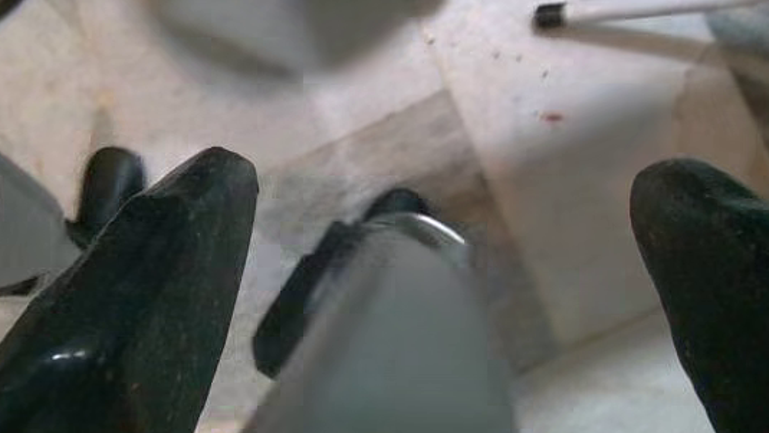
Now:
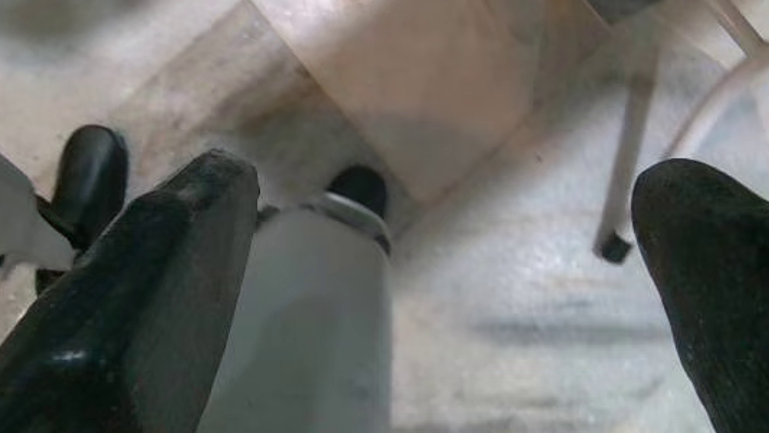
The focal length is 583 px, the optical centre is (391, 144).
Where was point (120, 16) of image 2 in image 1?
[321, 72]
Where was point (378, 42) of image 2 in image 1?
[564, 171]
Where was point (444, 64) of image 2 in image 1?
[623, 212]
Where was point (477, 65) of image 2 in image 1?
hidden
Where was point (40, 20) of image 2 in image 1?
[246, 55]
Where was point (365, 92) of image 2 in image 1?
[537, 217]
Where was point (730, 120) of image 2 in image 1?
out of view
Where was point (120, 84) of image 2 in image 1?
[303, 138]
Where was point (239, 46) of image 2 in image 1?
[427, 135]
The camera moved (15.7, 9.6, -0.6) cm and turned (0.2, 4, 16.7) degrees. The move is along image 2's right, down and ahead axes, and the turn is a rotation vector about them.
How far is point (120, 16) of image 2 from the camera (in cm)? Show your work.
Same point in image 1: (321, 72)
Lens distortion: small
Corrected for the turn = (321, 72) rotated by (-0.2, -4, -16.7) degrees = (262, 103)
Disparity in x = 262 - 120 = 142 px
Pixels from centre = 262 - 391 = -129 px
Depth = (focal length * move right - pixels from centre * move ahead) / disparity = (583 * 15.7 - (-129) * (-0.6)) / 142 = (9153.1 - 77.4) / 142 = 9075.7 / 142 = 63.9 cm
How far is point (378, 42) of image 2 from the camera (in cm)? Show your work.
Same point in image 1: (564, 171)
Lens distortion: small
Corrected for the turn = (564, 171) rotated by (-0.2, -4, -16.7) degrees = (522, 128)
Disparity in x = 522 - 378 = 144 px
Pixels from centre = 522 - 391 = 131 px
Depth = (focal length * move right - pixels from centre * move ahead) / disparity = (583 * 15.7 - 131 * (-0.6)) / 144 = (9153.1 - (-78.6)) / 144 = 9231.7 / 144 = 64.1 cm
